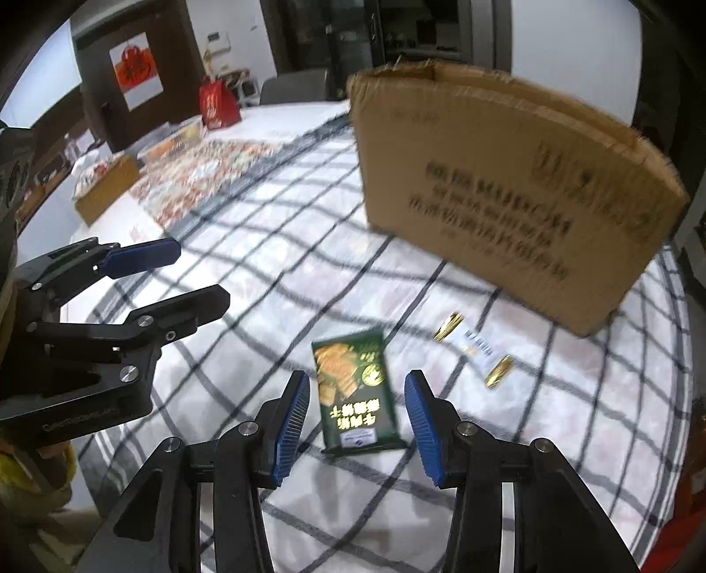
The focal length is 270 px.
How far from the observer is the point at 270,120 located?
616mm

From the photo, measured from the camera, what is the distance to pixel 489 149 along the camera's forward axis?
0.125 metres

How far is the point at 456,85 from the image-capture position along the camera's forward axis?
0.663 feet

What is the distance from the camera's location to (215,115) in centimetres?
65.1

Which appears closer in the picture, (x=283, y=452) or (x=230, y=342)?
(x=283, y=452)

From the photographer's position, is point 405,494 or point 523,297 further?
point 523,297

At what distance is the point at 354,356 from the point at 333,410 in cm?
3.9

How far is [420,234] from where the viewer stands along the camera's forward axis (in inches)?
8.89

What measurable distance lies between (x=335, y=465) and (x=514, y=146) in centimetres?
21.5

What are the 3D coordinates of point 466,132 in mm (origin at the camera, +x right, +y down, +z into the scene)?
(64, -100, 126)

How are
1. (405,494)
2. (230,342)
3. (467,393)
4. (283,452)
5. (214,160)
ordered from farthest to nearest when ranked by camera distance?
(214,160), (230,342), (467,393), (405,494), (283,452)

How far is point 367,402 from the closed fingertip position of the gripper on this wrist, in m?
0.039

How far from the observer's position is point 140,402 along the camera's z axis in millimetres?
64

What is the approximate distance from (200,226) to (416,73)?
33.1cm

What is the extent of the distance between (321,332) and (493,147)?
0.174 metres

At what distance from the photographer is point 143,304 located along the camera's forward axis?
256 millimetres

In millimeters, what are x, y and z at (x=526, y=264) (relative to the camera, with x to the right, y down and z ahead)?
(120, -28, 165)

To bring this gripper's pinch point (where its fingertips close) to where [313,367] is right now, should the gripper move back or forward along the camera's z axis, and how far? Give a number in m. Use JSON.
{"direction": "forward", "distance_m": 0.061}

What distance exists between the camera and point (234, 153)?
489 mm

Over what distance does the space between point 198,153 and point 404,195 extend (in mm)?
683

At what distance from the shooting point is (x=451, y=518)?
119mm

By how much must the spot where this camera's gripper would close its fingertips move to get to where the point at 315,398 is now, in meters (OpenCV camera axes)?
(-0.029, 0.028, 0.048)

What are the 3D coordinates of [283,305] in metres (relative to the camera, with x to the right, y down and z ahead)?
(-0.062, 0.001, 0.226)

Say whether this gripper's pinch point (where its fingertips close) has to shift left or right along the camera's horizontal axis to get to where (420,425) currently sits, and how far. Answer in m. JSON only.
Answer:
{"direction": "right", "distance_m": 0.022}

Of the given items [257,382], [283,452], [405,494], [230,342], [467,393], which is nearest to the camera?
[283,452]

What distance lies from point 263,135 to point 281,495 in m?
0.678

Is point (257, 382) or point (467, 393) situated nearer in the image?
point (467, 393)
